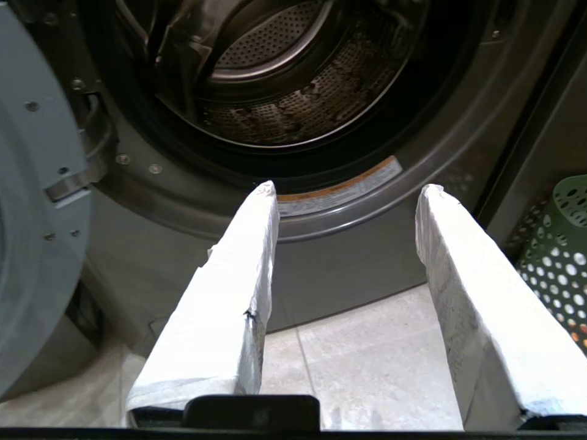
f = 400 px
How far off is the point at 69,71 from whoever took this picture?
The camera is 35.9 centimetres from the point at 69,71.
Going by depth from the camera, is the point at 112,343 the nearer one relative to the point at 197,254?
no
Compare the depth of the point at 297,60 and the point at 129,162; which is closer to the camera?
Closer: the point at 129,162
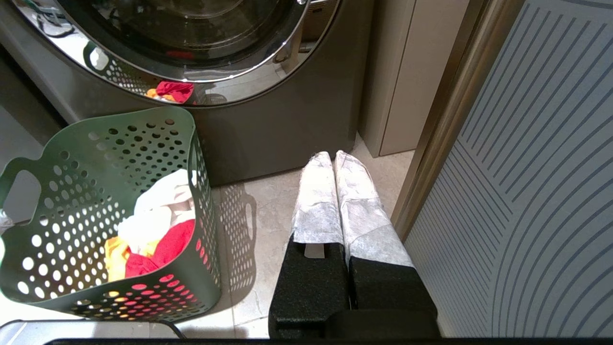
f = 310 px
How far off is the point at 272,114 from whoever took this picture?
The camera is 71.8 centimetres from the point at 272,114.
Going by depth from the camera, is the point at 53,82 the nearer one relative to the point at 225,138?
yes
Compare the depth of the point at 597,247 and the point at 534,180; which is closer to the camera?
Closer: the point at 597,247
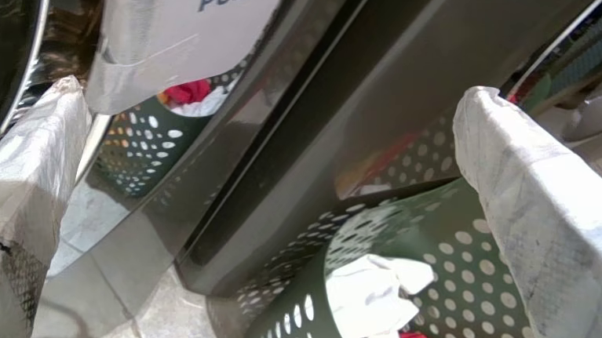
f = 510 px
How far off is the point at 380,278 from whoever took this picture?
The camera is 61.8 centimetres from the point at 380,278.
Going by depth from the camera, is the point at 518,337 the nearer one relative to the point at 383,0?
no
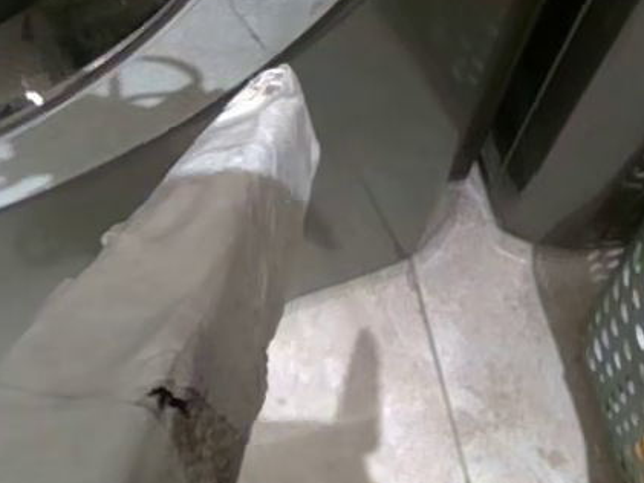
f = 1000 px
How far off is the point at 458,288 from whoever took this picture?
The camera is 74.5 centimetres from the point at 458,288.
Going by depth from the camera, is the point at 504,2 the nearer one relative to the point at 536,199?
yes
